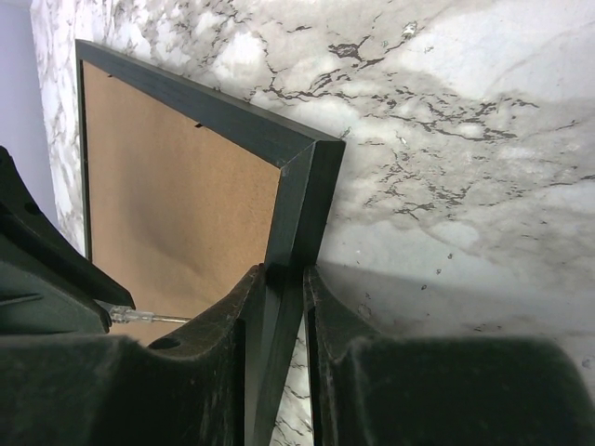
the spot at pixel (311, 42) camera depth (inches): 5
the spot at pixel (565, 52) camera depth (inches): 3
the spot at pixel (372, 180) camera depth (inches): 5
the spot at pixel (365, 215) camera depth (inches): 5
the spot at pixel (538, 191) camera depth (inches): 3
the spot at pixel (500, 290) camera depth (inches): 4
